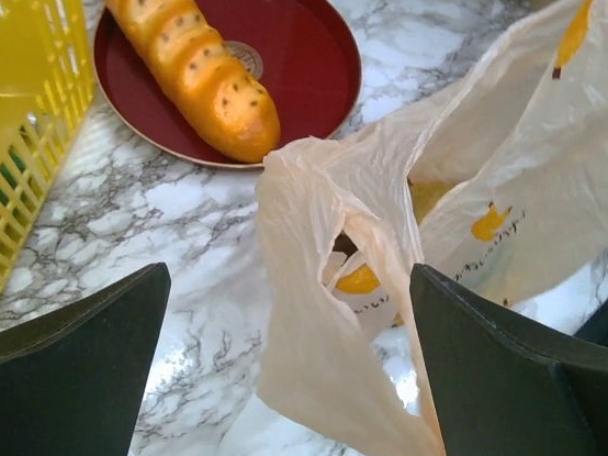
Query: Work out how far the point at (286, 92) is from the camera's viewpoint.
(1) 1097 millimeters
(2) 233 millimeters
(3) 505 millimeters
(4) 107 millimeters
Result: 3
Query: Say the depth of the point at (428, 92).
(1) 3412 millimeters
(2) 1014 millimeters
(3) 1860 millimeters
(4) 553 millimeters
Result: 4
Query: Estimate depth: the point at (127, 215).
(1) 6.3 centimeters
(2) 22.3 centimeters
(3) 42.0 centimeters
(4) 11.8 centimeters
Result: 3
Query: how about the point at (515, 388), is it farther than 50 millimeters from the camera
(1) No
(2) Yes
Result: 2
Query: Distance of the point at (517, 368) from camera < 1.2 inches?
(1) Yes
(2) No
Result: 2
